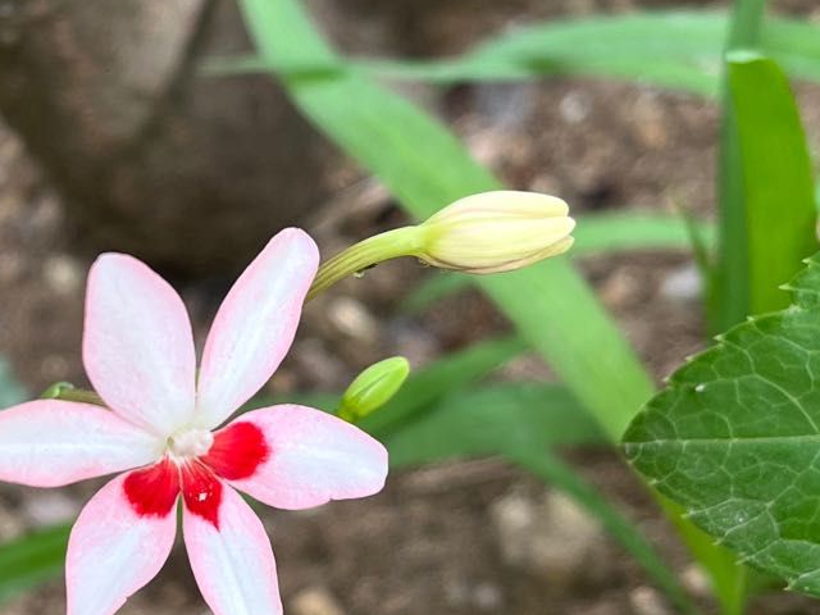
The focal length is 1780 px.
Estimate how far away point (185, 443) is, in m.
0.14
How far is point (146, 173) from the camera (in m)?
0.24
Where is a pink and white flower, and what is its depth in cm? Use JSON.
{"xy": [180, 441], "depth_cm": 13.9}
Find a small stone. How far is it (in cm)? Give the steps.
Location: (547, 537)
Edge pixels: (492, 506), (601, 564)
Span in the image = √((601 - 492)² + (564 - 506)²) = 123 px
Physical span ≈ 1.5 cm
Distance from the camera = focal length × physical span / span in the image = 1780 × 1.5 / 123 = 21.7 cm
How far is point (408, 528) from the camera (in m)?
0.23
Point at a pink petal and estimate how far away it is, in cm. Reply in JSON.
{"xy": [50, 443], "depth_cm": 13.2}
